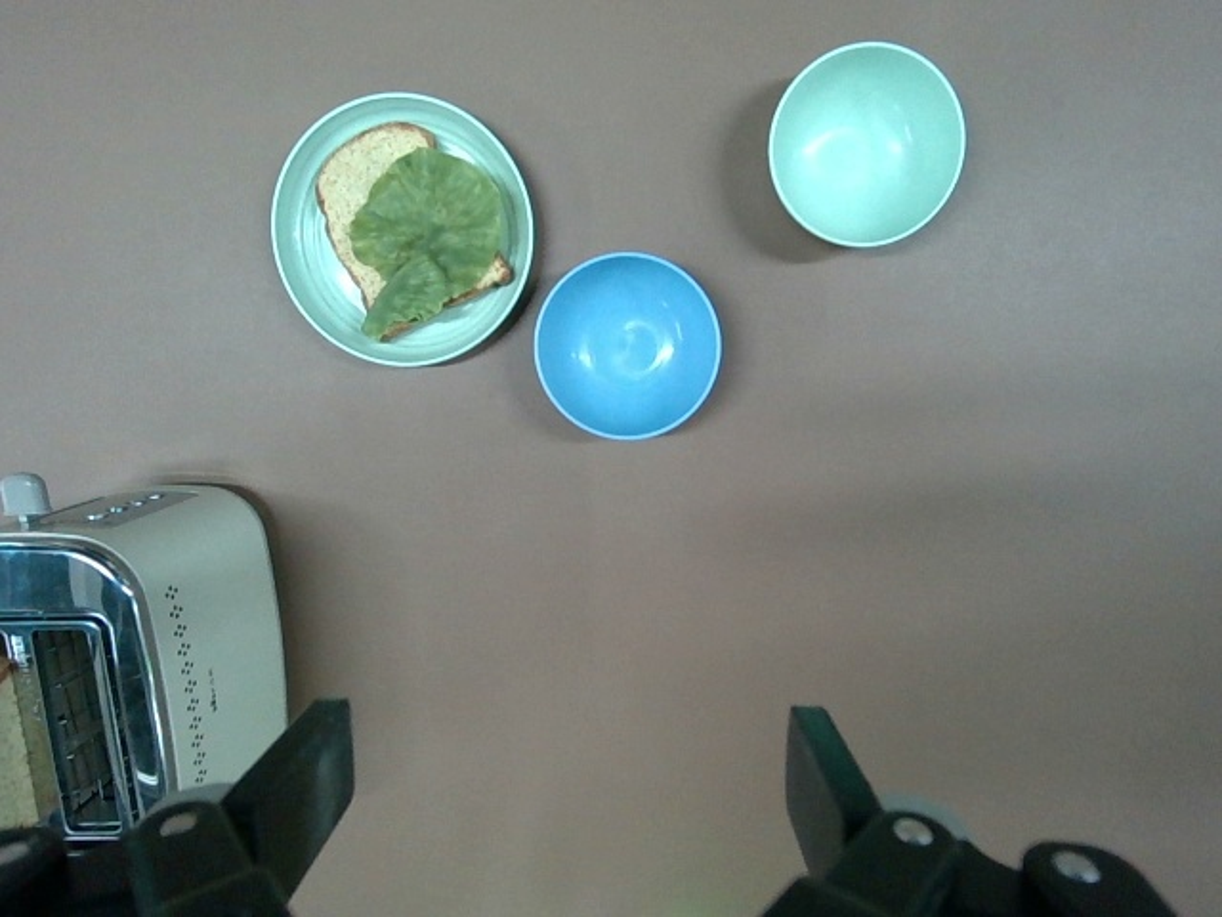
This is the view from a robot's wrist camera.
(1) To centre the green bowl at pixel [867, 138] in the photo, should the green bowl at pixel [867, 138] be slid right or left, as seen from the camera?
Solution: Left
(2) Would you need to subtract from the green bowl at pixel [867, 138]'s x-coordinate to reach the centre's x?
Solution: Yes
